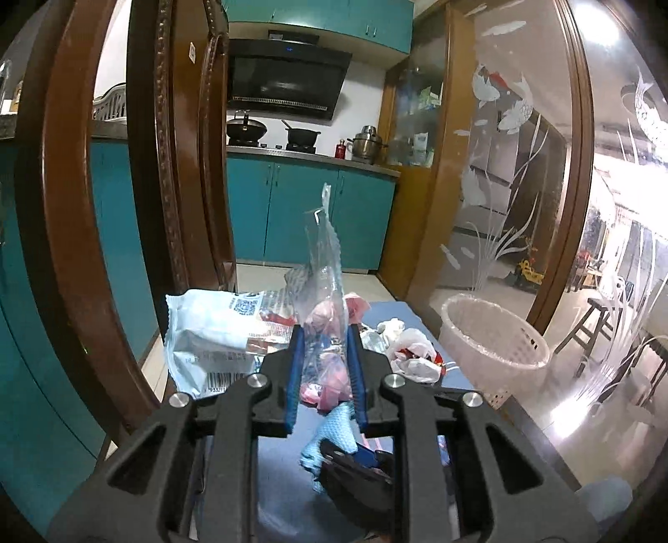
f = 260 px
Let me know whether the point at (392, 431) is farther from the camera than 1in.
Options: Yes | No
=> Yes
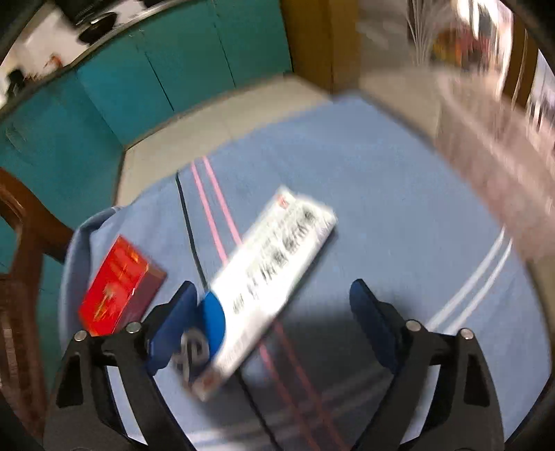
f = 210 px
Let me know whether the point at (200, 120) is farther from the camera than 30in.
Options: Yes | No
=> Yes
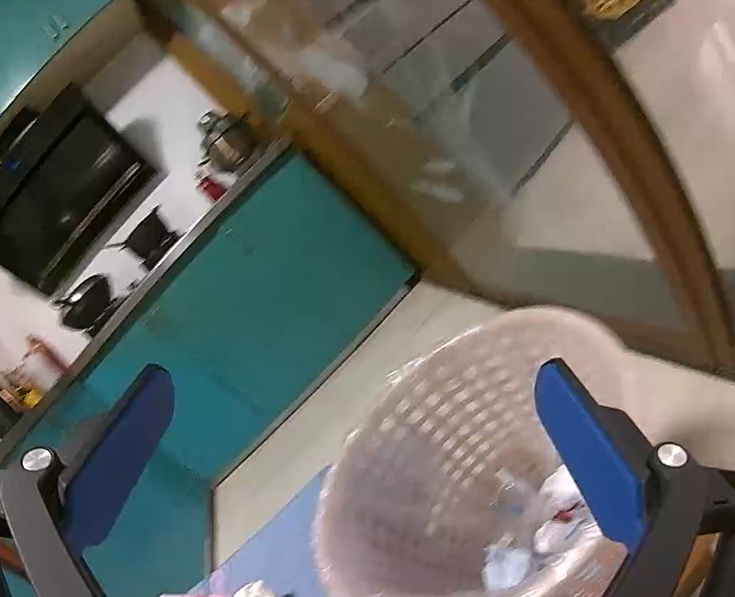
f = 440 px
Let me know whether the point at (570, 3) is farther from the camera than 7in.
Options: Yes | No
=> Yes
